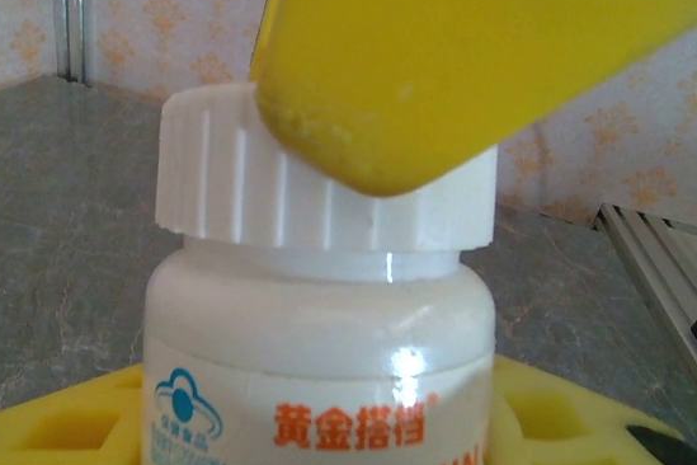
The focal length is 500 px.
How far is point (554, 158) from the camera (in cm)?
60.9
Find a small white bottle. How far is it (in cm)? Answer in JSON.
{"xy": [320, 323], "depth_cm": 5.3}
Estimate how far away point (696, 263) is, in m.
0.52
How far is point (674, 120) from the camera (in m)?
0.56
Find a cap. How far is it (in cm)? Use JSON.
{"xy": [232, 187], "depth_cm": 5.6}
